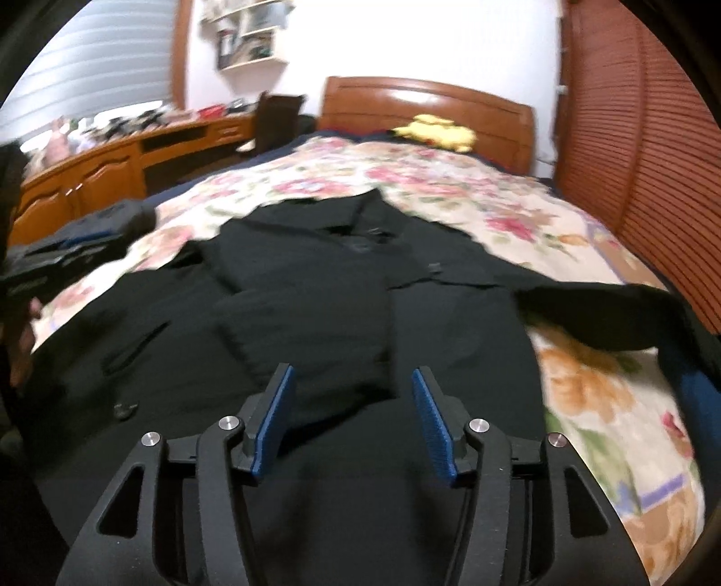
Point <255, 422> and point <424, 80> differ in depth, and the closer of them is point <255, 422>.
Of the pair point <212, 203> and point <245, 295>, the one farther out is point <212, 203>.
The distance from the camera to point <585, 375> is 21.9 cm.
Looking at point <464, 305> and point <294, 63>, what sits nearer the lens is point <464, 305>.
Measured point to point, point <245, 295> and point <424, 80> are 194.4 cm apart.
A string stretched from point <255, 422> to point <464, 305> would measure 26.6 cm.
